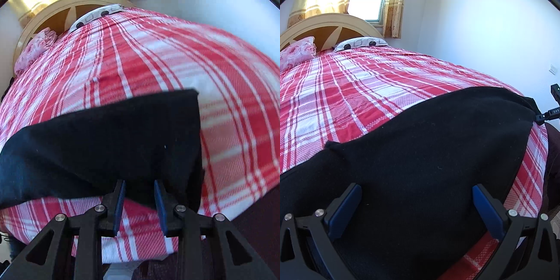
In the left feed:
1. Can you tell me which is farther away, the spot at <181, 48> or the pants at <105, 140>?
The spot at <181, 48> lies farther out.
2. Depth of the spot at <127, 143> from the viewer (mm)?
About 127 mm.
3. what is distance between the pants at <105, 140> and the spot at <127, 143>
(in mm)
approx 23 mm
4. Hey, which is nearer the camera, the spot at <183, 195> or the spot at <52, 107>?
The spot at <183, 195> is nearer.
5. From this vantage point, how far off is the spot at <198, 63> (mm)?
About 160 mm from the camera.
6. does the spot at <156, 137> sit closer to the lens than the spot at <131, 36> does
yes
